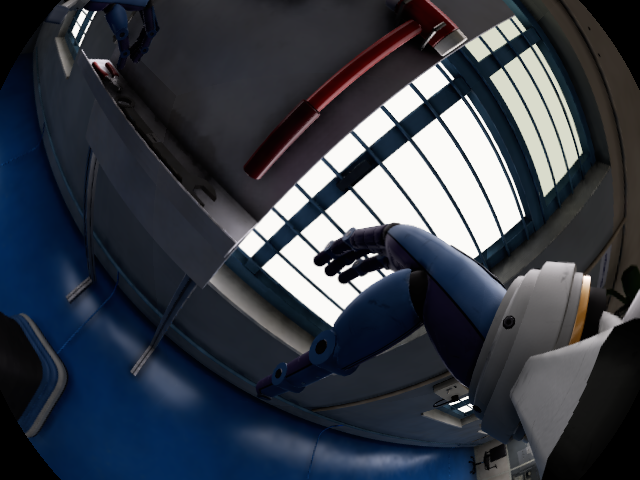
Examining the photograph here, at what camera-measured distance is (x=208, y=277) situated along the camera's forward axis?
42.9 cm

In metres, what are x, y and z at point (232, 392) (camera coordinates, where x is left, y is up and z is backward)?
(0.569, -0.992, -1.055)

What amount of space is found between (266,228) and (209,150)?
0.400 meters

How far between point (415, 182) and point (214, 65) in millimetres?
550

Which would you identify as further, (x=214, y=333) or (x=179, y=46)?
(x=214, y=333)

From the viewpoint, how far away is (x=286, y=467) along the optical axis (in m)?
0.844

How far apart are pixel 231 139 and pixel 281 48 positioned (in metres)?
0.160

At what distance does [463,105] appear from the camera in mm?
412

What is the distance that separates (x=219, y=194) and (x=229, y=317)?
1.914 ft

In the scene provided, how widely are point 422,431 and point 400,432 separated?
0.826ft

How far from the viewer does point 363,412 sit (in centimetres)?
102.7

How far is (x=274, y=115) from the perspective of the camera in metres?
0.263

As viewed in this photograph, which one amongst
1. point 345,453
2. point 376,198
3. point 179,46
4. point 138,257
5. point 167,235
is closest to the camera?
point 179,46

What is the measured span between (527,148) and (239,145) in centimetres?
74.4

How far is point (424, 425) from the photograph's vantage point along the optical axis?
1.166 m

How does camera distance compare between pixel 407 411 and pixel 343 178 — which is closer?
pixel 343 178

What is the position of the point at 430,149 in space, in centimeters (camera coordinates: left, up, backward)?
(-30.2, 24.8, -49.2)

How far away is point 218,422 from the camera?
33.10 inches

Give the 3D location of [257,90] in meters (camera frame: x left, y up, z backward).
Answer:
(0.091, 0.217, -0.247)

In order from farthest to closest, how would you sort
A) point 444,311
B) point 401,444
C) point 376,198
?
1. point 401,444
2. point 376,198
3. point 444,311

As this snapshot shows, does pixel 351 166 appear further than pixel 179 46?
Yes

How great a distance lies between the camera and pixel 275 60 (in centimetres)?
22.3

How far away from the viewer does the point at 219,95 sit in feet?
0.832
